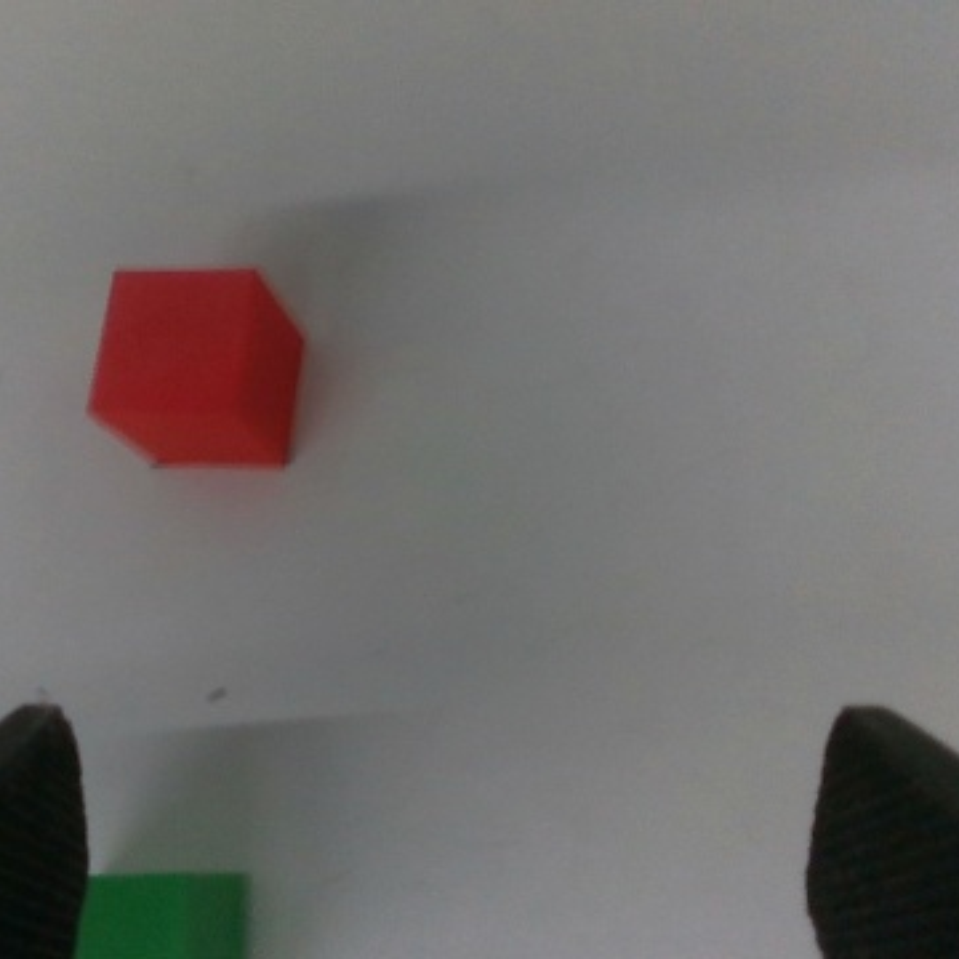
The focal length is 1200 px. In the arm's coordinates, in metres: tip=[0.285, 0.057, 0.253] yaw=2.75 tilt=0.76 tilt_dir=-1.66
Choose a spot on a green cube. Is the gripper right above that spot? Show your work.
Green cube: pixel (163, 915)
Going straight down, the gripper lands at: (639, 891)
Gap right in the picture ≈ -0.122 m
Gap up in the picture ≈ -0.008 m
Picture right, in the arm's axes = (cos(yaw), sin(yaw)) = (cos(2.75), sin(2.75)) = (-0.924, 0.382)
Picture up, in the arm's axes = (-sin(yaw), cos(yaw)) = (-0.382, -0.924)
Move = gap right × picture right + gap up × picture up = -0.122 × (-0.924, 0.382) + (-0.008) × (-0.382, -0.924) = (0.116, -0.039) m
Target = tip + move = (0.285, 0.057) + (0.116, -0.039) = (0.401, 0.018) m
Distance to move = √(0.116² + (-0.039)²) = 0.122 m
Lined up (within 0.02 m)? 0.122 ≥ 0.02, so no
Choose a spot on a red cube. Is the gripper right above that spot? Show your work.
Red cube: pixel (201, 355)
Going straight down, the gripper lands at: (639, 891)
Gap right in the picture ≈ -0.114 m
Gap up in the picture ≈ 0.149 m
Picture right, in the arm's axes = (cos(yaw), sin(yaw)) = (cos(2.75), sin(2.75)) = (-0.924, 0.382)
Picture up, in the arm's axes = (-sin(yaw), cos(yaw)) = (-0.382, -0.924)
Move = gap right × picture right + gap up × picture up = -0.114 × (-0.924, 0.382) + 0.149 × (-0.382, -0.924) = (0.048, -0.181) m
Target = tip + move = (0.285, 0.057) + (0.048, -0.181) = (0.333, -0.124) m
Distance to move = √(0.048² + (-0.181)²) = 0.187 m
Lined up (within 0.02 m)? 0.187 ≥ 0.02, so no
